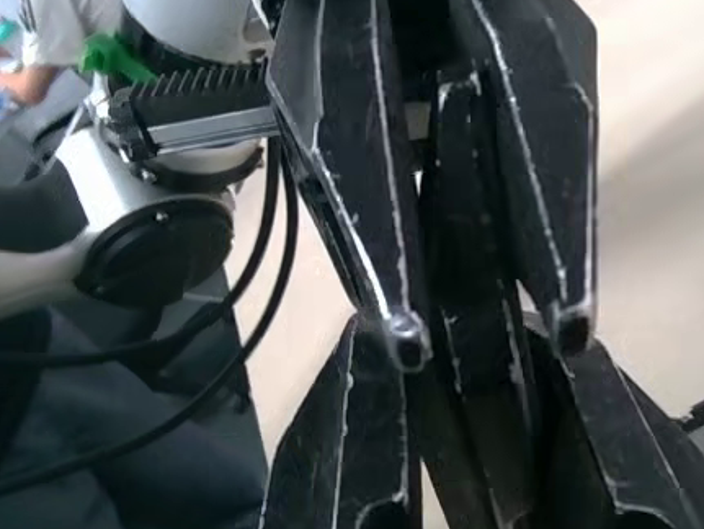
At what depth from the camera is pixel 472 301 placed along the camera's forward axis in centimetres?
6.9

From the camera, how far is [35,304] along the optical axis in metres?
0.264

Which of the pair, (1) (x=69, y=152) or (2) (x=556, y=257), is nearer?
(2) (x=556, y=257)

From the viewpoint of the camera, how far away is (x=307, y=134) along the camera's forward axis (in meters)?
0.071

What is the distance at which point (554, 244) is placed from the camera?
59 millimetres

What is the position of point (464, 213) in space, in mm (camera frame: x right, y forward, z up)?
(12, 68, 5)

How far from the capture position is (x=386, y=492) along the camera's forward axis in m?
0.058

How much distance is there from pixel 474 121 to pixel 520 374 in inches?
1.09

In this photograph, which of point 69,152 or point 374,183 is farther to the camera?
point 69,152

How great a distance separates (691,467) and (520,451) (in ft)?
0.058

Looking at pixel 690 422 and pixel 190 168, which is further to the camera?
pixel 190 168

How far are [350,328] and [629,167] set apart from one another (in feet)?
0.974

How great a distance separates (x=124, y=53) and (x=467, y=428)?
0.613 feet

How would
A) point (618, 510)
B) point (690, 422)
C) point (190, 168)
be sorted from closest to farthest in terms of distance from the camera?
point (618, 510), point (690, 422), point (190, 168)

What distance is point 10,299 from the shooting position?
0.839ft

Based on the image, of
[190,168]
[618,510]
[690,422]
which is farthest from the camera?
[190,168]

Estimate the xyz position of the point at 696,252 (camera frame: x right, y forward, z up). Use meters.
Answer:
(0.153, 0.272, 0.005)

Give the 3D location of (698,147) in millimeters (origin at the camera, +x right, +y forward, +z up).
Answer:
(175, 307, 59)

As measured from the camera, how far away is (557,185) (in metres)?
0.062

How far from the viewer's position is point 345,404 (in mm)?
67

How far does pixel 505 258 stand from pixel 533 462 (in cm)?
2.3

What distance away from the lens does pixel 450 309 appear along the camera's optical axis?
72 millimetres
